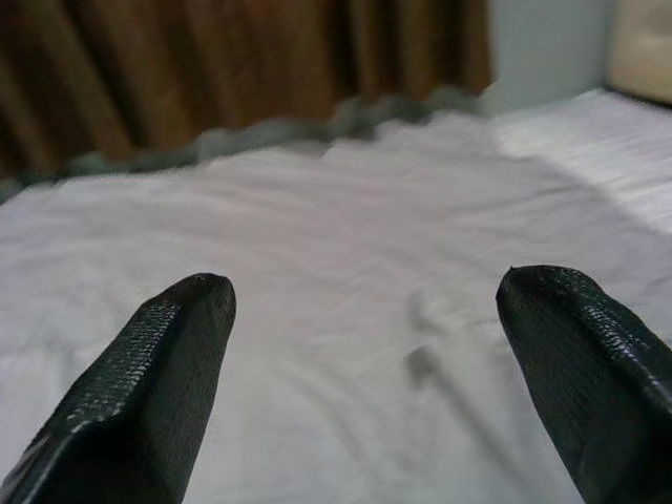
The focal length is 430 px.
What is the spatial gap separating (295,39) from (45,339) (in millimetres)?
723

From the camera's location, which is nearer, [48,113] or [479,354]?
[479,354]

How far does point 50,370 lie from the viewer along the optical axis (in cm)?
55.3

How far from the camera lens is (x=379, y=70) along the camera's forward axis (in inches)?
39.55

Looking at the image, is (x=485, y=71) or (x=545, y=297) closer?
(x=545, y=297)

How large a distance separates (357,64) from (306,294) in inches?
24.37

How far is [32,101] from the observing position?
954 millimetres

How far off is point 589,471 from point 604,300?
0.028 meters

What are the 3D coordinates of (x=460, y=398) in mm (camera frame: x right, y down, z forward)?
(111, 134, 387)

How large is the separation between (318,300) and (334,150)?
0.552 m

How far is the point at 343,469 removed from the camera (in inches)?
15.55

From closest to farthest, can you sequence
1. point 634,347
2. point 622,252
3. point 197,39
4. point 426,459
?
point 634,347 → point 426,459 → point 622,252 → point 197,39

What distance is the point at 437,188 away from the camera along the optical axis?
2.750 ft

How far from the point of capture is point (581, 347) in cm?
7.0

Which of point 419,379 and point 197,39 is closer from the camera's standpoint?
point 419,379

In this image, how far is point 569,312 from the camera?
0.242 feet

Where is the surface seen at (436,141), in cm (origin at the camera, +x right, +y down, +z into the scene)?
(23.0, -26.0, 100.5)

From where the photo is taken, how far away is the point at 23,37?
35.87 inches

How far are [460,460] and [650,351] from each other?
0.351m

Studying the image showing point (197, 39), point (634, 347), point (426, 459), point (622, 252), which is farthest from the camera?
point (197, 39)

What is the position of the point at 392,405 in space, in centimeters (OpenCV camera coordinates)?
(5.4, 15.9, 43.6)

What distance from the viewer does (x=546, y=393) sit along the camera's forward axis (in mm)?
81

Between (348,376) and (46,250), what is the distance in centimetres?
70.4
